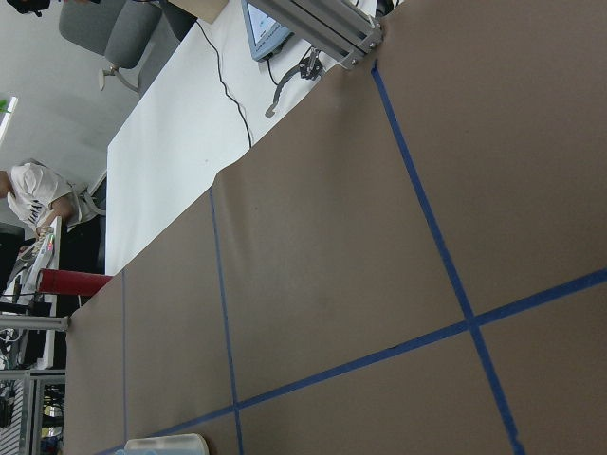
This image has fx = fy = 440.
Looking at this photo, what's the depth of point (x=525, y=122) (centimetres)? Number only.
41.8
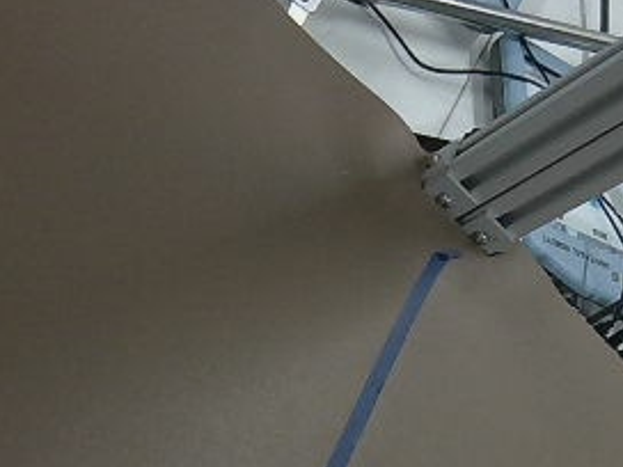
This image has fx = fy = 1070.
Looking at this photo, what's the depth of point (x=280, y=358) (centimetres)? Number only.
51.9
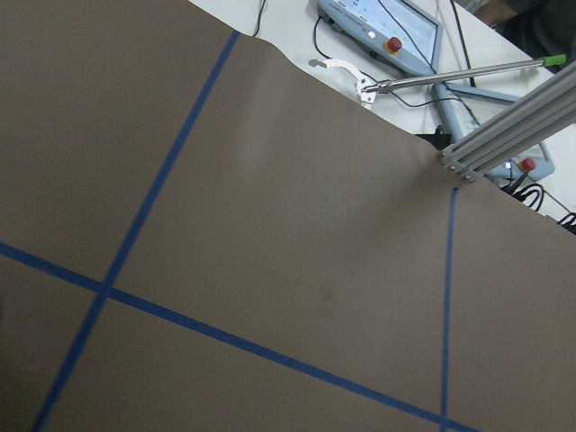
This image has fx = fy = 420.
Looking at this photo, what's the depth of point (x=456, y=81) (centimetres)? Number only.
94.8
